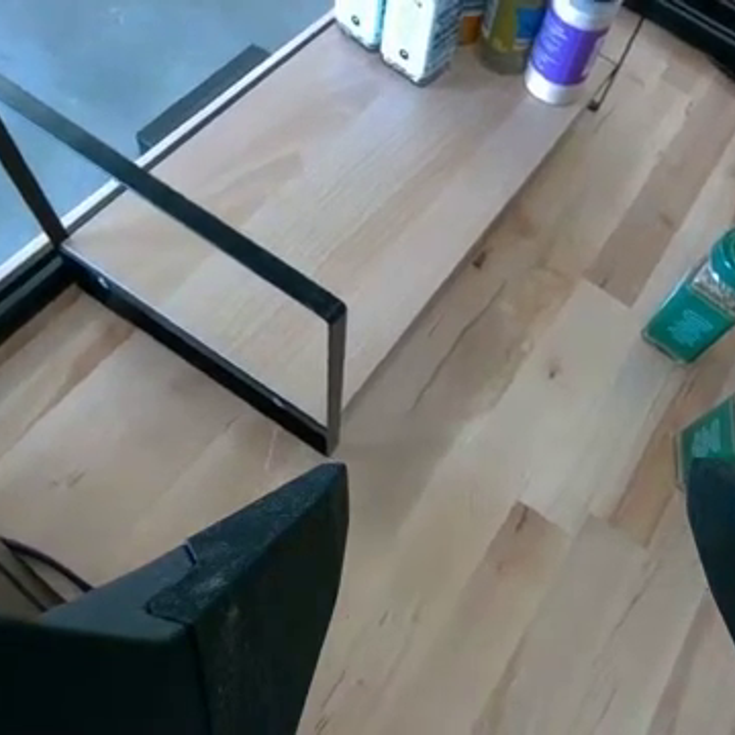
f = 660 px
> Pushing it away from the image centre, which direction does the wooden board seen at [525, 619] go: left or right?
Right
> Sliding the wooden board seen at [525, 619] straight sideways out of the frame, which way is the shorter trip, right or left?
Right
